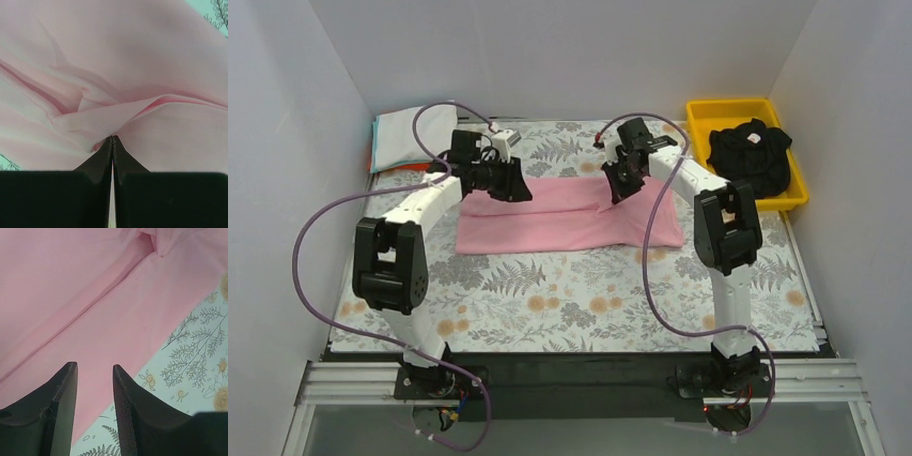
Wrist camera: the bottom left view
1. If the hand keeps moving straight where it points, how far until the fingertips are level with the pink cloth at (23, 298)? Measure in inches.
approximately 4.1 in
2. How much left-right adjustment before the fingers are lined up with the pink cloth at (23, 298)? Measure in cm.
left by 6.9 cm
